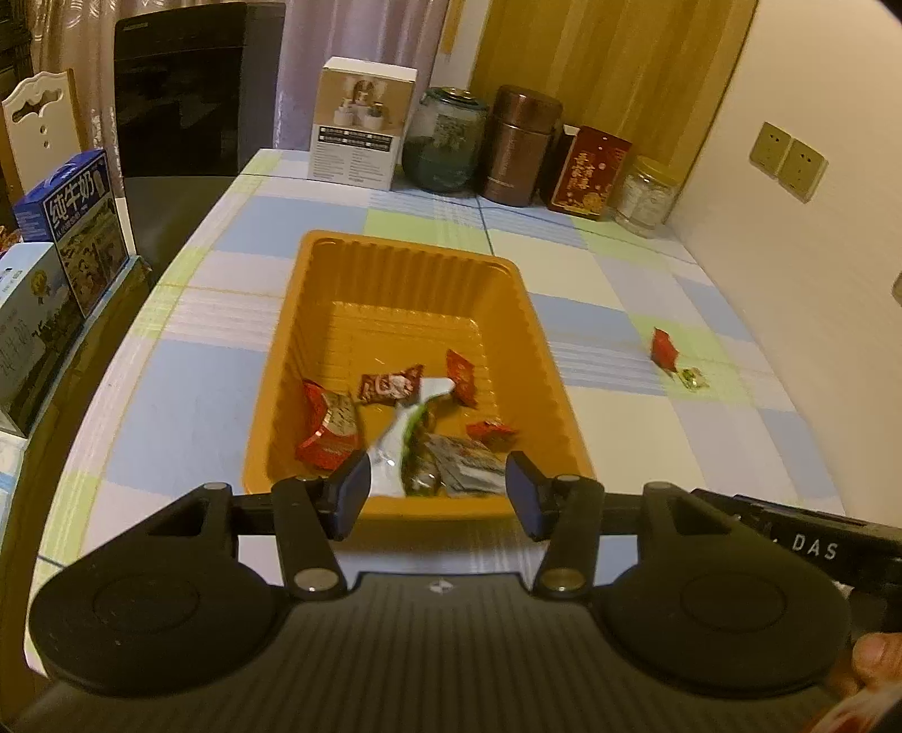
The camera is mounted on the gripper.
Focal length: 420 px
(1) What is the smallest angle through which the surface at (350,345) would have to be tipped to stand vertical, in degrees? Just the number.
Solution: 87
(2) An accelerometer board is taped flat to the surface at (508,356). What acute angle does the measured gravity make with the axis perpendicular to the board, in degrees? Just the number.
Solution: 74
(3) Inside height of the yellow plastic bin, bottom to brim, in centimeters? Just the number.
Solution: 6.4
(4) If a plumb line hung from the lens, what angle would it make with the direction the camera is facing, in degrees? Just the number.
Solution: 45
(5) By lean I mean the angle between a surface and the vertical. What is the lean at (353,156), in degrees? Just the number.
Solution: 0
